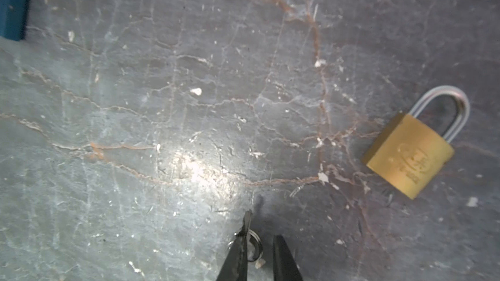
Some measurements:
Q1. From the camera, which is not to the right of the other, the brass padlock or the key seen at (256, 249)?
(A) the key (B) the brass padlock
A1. (A)

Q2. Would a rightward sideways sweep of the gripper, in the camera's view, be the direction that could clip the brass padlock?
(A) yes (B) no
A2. (A)

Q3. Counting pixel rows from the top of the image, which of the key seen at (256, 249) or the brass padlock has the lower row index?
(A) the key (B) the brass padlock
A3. (B)

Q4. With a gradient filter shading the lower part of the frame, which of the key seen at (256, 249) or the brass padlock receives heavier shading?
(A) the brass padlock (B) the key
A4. (B)

